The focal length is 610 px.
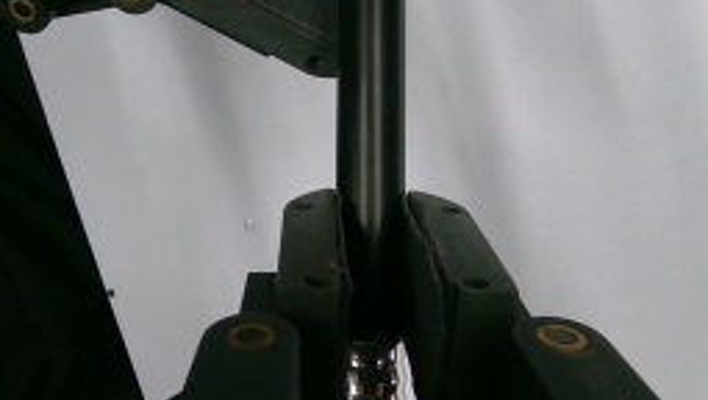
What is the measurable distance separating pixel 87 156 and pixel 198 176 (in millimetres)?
39

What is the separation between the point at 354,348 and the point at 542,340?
0.031 metres

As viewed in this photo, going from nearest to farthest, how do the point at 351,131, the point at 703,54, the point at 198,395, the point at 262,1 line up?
the point at 198,395 < the point at 351,131 < the point at 262,1 < the point at 703,54

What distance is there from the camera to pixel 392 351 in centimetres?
9.2

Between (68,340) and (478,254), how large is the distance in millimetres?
241

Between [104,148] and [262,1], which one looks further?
[104,148]

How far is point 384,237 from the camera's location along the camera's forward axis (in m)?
0.091

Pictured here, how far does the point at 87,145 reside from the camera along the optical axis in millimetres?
198

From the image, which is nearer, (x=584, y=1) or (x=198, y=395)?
(x=198, y=395)

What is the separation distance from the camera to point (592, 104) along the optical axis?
190mm

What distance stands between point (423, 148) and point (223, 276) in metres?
0.078

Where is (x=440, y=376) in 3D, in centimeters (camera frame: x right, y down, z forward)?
(1.1, 2.2, 7.5)

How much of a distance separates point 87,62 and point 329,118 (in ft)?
0.272

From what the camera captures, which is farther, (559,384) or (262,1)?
(262,1)

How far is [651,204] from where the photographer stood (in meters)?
0.190

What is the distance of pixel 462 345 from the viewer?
0.074 m

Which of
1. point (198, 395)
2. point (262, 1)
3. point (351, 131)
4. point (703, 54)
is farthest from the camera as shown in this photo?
point (703, 54)

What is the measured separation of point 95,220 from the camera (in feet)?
0.657

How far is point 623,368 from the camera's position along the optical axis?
0.219 ft

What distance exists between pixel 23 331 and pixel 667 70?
0.276 meters

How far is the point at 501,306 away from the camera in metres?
0.073

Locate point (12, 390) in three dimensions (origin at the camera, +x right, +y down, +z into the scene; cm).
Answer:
(-15.7, 8.8, 26.5)

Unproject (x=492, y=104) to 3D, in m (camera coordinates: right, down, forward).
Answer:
(0.043, -0.030, 0.191)
